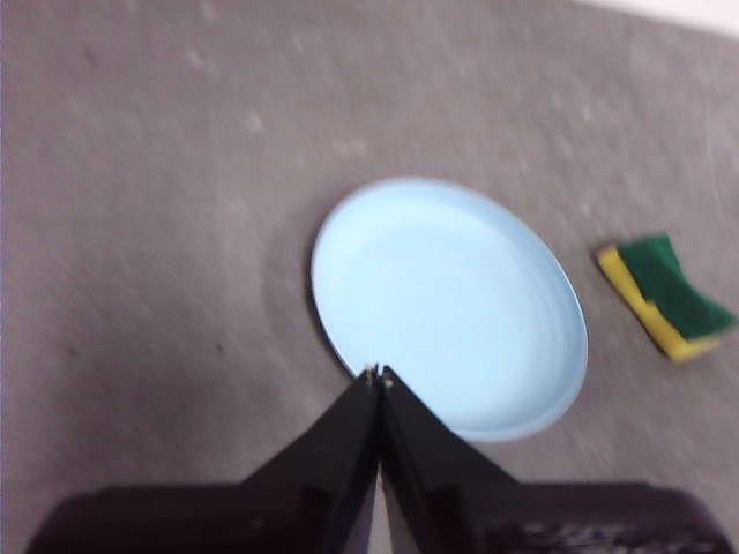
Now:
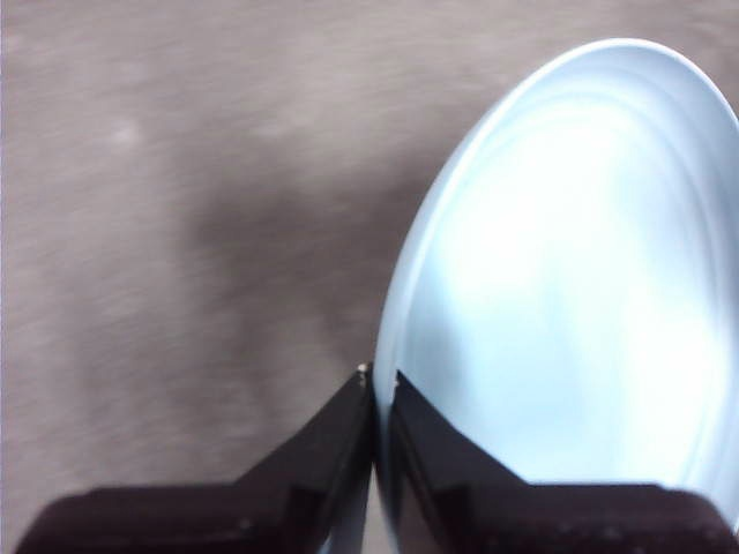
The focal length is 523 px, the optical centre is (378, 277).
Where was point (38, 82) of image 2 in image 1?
[194, 75]
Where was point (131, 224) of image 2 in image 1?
[242, 165]
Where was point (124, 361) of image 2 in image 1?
[227, 234]
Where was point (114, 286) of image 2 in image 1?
[227, 194]
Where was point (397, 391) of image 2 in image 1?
on the gripper
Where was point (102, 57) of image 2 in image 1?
[236, 75]
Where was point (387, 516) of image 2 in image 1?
on the gripper
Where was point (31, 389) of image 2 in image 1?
[165, 233]
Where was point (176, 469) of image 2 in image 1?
[252, 300]
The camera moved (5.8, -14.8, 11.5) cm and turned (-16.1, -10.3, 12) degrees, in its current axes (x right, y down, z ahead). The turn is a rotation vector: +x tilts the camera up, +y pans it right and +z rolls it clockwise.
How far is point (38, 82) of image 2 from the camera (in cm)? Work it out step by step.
Match in image 1: (194, 75)
Lens distortion: small
Without the rotation = (194, 75) rotated by (16.1, 10.3, -12) degrees = (218, -60)
Shift in x = 218 − 38 = 180 px
Pixels from centre = 218 − 378 = -160 px
Depth = (focal length × move right − pixels from centre × move ahead) ÷ shift = (523 × 5.8 − (-160) × 11.5) ÷ 180 = (3033.4 − (-1840)) ÷ 180 = 4873.4 ÷ 180 = 27.1 cm
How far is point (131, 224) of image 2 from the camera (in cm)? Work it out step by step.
Match in image 1: (242, 165)
Lens distortion: small
Without the rotation = (242, 165) rotated by (16.1, 10.3, -12) degrees = (293, 29)
Shift in y = 29 − 224 = -195 px
Pixels from centre = 29 − 277 = -248 px
Depth = (focal length × move down − pixels from centre × move ahead) ÷ shift = (523 × (-14.8) − (-248) × 11.5) ÷ (-195) = (-7740.4 − (-2852)) ÷ (-195) = -4888.4 ÷ (-195) = 25.1 cm
